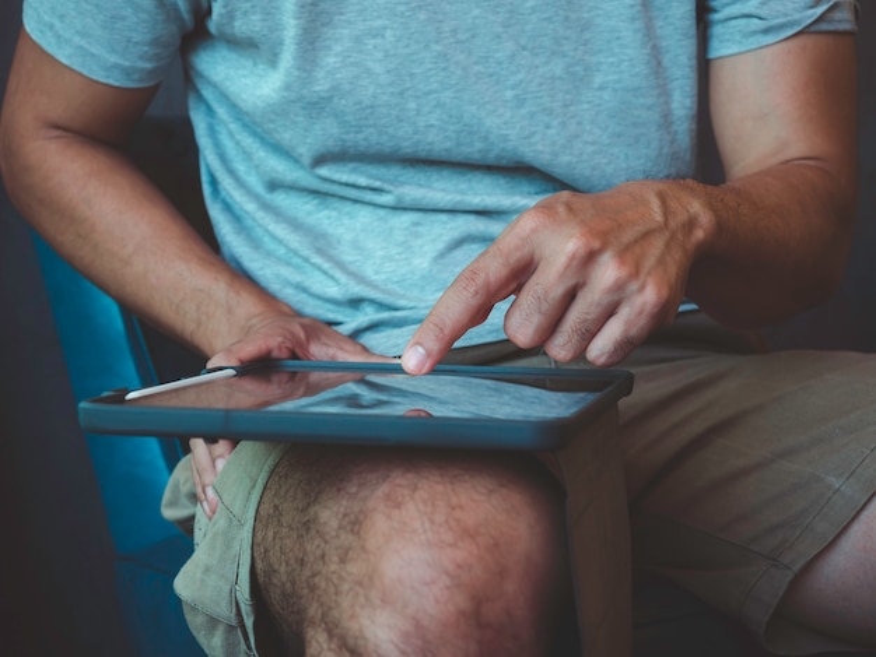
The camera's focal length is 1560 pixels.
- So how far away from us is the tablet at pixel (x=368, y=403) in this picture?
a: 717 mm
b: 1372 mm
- a: 717 mm
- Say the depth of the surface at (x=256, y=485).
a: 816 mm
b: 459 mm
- a: 816 mm
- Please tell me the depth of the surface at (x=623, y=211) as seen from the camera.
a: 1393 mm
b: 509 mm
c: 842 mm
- c: 842 mm
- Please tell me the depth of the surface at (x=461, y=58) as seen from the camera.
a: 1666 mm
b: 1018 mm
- b: 1018 mm
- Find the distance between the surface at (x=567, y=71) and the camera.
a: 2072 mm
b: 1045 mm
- b: 1045 mm
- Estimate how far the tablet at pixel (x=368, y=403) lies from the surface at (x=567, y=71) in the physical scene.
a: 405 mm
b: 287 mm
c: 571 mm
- a: 405 mm
